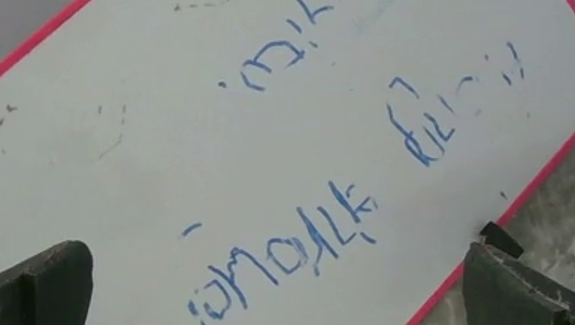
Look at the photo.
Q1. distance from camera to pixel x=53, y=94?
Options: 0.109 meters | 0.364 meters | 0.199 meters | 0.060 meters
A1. 0.364 meters

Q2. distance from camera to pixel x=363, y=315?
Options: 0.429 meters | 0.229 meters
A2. 0.429 meters

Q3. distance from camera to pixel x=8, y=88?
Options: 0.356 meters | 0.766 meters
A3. 0.356 meters

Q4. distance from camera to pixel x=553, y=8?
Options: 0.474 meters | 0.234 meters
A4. 0.474 meters

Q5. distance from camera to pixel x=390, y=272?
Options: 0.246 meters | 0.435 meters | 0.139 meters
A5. 0.435 meters

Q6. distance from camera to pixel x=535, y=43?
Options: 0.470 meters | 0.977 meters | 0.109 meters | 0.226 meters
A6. 0.470 meters

